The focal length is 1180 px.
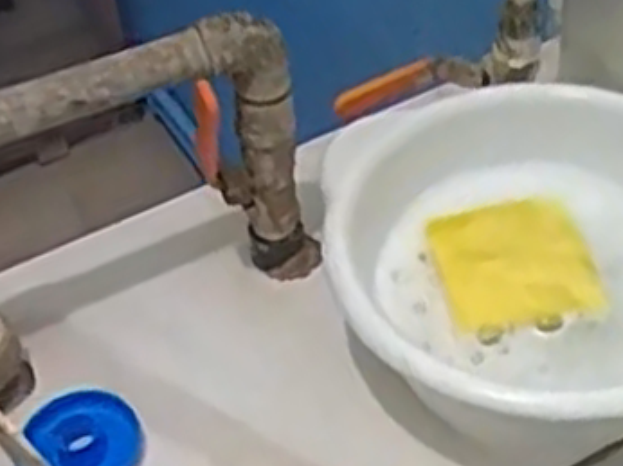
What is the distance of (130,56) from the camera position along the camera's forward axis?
1.705 feet

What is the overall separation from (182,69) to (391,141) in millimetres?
123

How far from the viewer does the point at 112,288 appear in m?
0.646

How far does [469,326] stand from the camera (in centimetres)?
56.3

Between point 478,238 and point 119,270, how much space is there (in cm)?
19.9

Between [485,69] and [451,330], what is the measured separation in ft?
0.539

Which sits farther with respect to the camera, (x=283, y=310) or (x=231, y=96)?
(x=283, y=310)

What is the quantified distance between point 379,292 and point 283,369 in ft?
0.224

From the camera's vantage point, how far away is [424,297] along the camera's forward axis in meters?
0.577

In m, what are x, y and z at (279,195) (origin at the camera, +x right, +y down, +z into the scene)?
(-0.016, -0.019, 0.599)

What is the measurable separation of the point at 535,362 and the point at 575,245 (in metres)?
0.066

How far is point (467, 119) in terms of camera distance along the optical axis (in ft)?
1.986

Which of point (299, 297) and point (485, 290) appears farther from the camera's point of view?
point (299, 297)

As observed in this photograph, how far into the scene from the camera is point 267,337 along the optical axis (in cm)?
61.7

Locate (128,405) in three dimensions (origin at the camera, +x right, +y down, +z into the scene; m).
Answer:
(-0.087, 0.082, 0.574)

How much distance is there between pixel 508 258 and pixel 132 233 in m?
0.221

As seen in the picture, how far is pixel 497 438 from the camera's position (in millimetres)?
546

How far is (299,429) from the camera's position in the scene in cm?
57.4

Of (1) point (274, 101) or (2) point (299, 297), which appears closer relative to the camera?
(1) point (274, 101)

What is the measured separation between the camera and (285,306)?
0.631m

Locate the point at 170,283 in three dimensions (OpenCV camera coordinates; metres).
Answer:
(-0.077, 0.027, 0.649)
